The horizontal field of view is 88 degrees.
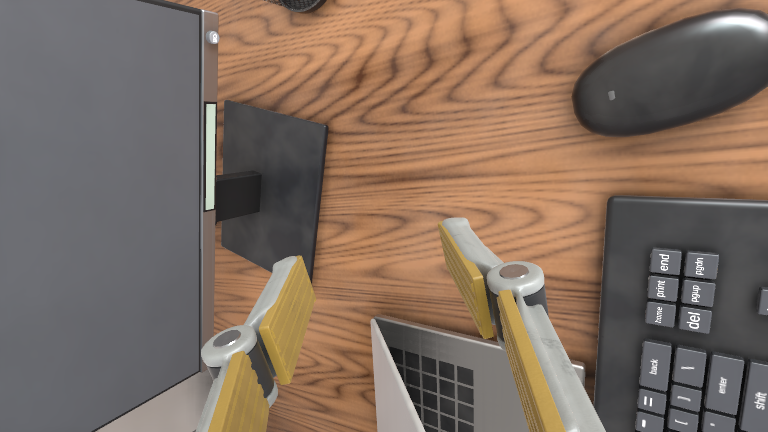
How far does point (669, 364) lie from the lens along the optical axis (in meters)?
0.275

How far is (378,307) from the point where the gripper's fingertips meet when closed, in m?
0.272

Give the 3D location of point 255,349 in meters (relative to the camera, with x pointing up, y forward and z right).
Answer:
(-0.042, 0.126, -0.041)

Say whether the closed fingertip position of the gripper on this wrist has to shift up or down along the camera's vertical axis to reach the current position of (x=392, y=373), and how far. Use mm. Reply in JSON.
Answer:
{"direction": "down", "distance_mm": 102}

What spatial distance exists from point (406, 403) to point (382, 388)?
10.2cm

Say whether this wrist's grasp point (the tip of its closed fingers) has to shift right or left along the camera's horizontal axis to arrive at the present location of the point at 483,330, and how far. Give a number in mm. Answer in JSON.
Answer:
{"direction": "right", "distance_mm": 37}

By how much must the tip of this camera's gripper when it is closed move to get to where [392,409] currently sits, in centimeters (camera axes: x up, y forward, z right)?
(-13.9, 17.0, 1.1)

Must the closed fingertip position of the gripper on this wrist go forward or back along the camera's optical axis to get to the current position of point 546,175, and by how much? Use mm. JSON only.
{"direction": "forward", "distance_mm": 143}

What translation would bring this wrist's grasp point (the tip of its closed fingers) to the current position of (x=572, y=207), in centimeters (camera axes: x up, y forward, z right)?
(3.3, 13.7, 14.9)

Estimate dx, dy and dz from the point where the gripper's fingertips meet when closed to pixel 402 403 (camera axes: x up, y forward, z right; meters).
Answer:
(-0.113, 0.126, 0.017)

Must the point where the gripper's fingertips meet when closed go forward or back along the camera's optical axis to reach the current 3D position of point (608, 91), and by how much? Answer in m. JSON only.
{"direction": "forward", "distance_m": 0.081}

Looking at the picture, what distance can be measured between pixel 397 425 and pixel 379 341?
0.244 ft

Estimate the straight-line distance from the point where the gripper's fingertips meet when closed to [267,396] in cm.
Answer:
6.2

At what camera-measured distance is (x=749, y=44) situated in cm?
21.4

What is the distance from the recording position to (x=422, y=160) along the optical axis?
1.209 feet

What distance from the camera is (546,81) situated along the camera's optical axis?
0.300 m

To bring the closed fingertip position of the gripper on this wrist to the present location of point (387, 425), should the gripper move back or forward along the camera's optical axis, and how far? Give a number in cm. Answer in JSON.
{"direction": "forward", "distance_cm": 20.4}

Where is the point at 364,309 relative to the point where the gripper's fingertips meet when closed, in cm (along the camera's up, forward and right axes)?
(-7.8, 27.4, -1.8)

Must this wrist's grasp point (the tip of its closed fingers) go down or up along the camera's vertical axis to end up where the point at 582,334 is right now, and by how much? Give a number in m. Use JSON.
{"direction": "down", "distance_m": 0.069}

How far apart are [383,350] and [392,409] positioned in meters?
0.049
